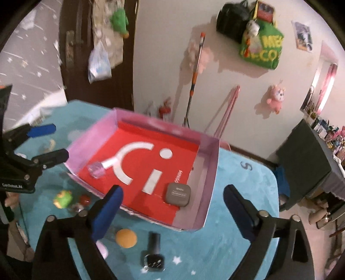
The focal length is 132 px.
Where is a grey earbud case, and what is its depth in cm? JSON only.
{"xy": [177, 194], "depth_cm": 25.5}
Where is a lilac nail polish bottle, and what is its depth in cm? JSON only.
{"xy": [97, 170], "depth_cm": 26.3}
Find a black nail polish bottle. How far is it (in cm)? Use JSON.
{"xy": [153, 251], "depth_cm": 17.5}
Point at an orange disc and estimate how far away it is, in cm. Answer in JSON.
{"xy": [126, 237], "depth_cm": 18.6}
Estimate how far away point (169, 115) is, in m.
1.401
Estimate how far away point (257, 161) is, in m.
1.381
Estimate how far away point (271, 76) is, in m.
0.755
